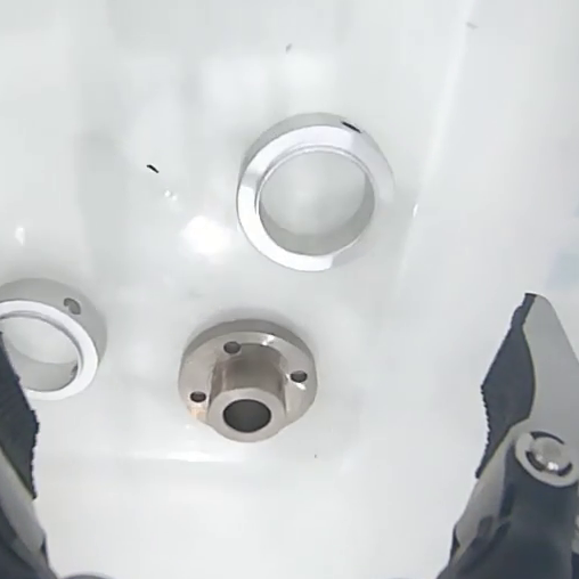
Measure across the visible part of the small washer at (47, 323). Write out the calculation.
Physical size ≈ 4.9 cm
Edges: (27, 279), (80, 391)
Apparent size = sqrt((80 - 27)^2 + (391 - 279)^2) = 124 px
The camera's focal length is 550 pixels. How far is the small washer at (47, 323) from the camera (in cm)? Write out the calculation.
Distance from the camera = focal length * physical size / apparent size = 550 * 4.9 / 124 = 21.7 cm
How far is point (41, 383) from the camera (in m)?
0.219
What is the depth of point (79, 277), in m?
0.204
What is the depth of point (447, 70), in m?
0.165
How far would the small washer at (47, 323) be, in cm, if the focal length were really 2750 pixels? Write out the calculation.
Distance from the camera = focal length * physical size / apparent size = 2750 * 4.9 / 124 = 108.7 cm
